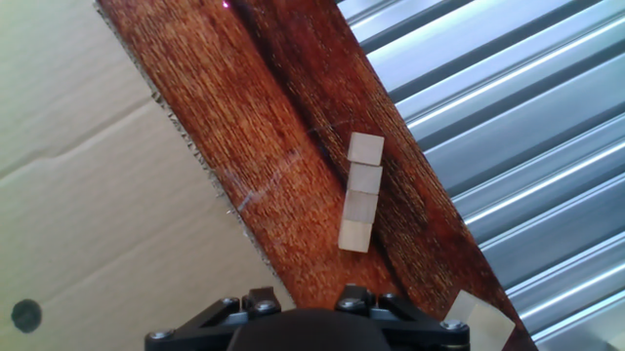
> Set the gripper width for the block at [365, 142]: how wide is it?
21 mm
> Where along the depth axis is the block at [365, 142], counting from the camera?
290 mm
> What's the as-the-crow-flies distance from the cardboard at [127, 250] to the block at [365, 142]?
177 mm
